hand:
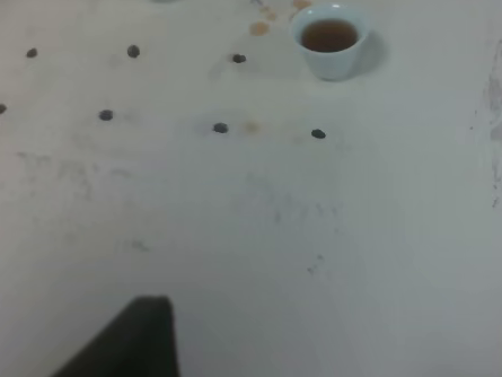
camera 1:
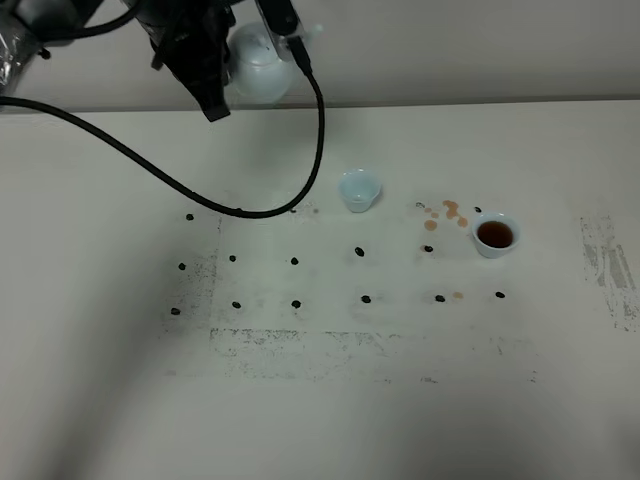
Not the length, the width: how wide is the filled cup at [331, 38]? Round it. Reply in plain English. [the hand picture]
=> It's about 0.05 m across.
